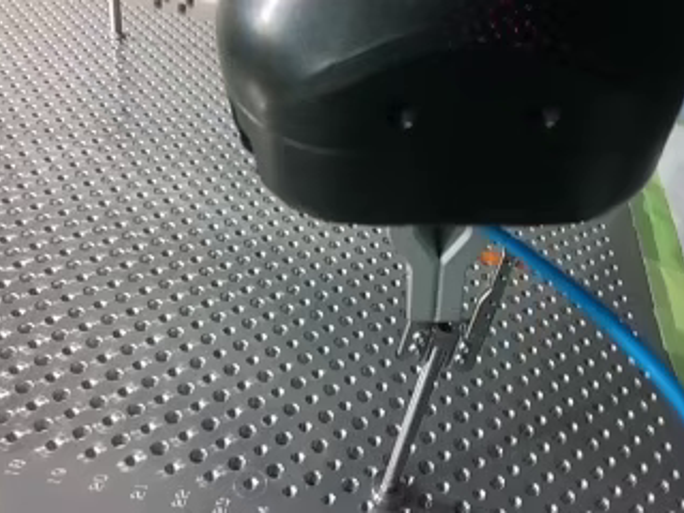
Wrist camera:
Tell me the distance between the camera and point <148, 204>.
About 50.2 cm
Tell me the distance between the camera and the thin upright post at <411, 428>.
About 29.9 cm
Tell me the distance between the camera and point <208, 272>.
About 45.4 cm
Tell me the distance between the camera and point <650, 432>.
About 39.7 cm
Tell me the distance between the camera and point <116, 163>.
About 53.5 cm
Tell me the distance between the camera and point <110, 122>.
About 58.3 cm
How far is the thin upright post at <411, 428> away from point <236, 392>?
About 11.9 cm
